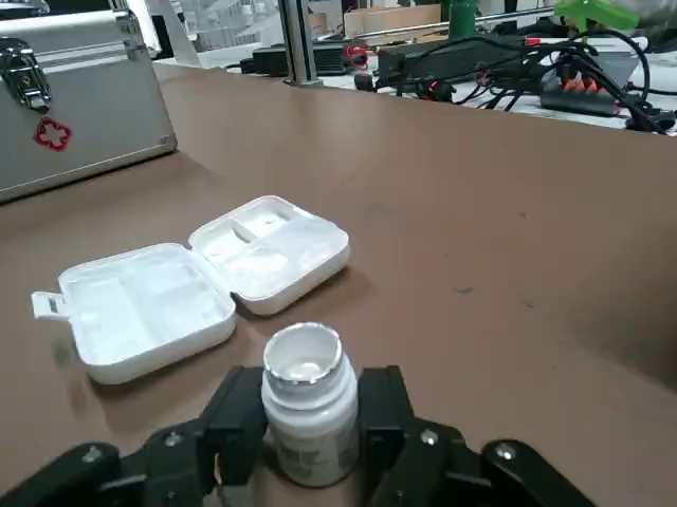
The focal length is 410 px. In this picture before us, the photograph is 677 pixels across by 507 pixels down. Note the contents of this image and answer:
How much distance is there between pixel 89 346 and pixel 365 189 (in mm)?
245

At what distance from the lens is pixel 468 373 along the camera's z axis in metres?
0.186

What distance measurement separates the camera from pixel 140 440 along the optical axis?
0.568ft

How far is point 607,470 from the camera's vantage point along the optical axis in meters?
0.144

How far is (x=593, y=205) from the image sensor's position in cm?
30.2

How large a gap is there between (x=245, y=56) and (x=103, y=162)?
1.130 m

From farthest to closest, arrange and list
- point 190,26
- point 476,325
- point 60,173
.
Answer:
point 190,26 > point 60,173 > point 476,325

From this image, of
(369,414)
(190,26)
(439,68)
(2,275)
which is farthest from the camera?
(190,26)

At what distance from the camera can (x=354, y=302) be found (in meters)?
0.236

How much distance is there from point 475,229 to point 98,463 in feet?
0.841

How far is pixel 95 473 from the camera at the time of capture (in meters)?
0.089

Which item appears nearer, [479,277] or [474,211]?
[479,277]

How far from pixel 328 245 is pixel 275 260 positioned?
33mm

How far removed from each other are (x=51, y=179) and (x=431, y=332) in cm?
44.3

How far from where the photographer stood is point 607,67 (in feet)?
1.594

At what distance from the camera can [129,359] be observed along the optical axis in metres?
0.185

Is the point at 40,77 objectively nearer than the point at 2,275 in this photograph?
No

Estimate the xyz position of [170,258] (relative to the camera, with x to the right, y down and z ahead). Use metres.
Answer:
(-0.112, 0.000, 0.268)

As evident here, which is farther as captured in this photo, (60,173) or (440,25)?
(440,25)

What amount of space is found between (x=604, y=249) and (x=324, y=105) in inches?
19.47

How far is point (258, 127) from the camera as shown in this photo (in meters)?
0.575

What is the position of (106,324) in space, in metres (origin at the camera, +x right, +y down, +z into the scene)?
(-0.122, 0.035, 0.210)

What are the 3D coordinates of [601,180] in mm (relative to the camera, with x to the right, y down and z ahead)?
(213, -64, 333)
